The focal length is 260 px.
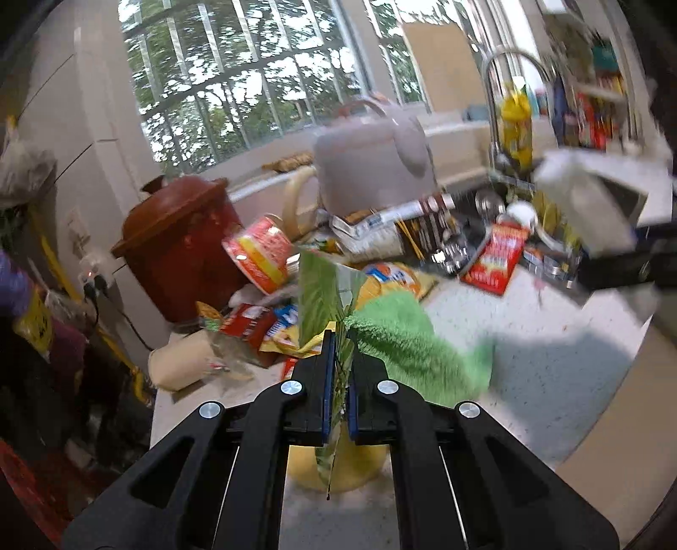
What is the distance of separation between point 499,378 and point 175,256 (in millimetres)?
389

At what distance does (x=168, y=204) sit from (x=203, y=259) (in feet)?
0.31

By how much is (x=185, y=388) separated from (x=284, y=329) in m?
0.17

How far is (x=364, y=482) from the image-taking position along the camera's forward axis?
146 mm

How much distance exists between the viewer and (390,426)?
0.06 meters

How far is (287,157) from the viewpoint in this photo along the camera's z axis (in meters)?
0.56

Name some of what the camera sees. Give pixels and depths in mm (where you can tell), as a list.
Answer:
- thin green wrapper [323,296]: 128 mm
- worktop [550,360]: 168 mm
- green cloth [402,343]

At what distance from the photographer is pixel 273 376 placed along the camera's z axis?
0.26 meters

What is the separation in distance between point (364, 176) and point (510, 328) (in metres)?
0.28

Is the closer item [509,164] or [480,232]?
[480,232]

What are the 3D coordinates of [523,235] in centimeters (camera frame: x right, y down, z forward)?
(25.0, -5.4, 28.9)

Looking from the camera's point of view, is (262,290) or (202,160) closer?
(262,290)

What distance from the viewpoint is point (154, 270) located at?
0.29 meters

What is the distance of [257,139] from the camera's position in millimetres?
686

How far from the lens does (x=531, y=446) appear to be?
0.12m

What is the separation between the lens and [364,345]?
12.3cm

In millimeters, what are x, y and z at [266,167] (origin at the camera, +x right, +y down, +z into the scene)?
(-169, -248, 547)
